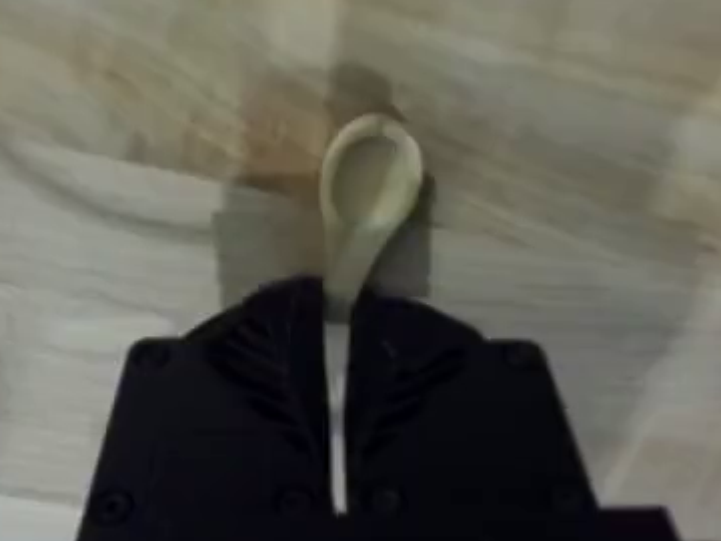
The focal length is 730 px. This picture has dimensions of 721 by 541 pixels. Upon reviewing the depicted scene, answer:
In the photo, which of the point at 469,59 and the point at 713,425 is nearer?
the point at 469,59

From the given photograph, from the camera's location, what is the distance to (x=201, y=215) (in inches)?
7.65

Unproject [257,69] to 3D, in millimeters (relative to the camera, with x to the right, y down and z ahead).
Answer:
(-25, -48, 173)

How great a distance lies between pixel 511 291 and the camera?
21.3 cm

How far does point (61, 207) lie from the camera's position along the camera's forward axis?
7.53 inches

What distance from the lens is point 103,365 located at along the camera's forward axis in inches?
8.71

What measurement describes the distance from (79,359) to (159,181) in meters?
0.068

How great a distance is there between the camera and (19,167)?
18.4 cm

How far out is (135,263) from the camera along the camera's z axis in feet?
0.662

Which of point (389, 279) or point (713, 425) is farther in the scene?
point (713, 425)

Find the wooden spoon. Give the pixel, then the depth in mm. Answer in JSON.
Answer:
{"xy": [369, 177], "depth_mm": 186}

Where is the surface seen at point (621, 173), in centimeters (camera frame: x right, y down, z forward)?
(6.8, -2.5, 19.3)

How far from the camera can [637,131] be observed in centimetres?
18.7

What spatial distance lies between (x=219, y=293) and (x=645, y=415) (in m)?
0.143

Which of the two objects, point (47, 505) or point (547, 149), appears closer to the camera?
point (547, 149)

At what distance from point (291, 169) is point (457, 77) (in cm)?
4.8

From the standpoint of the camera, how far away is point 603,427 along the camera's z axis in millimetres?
245

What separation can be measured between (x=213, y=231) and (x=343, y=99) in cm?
5.1
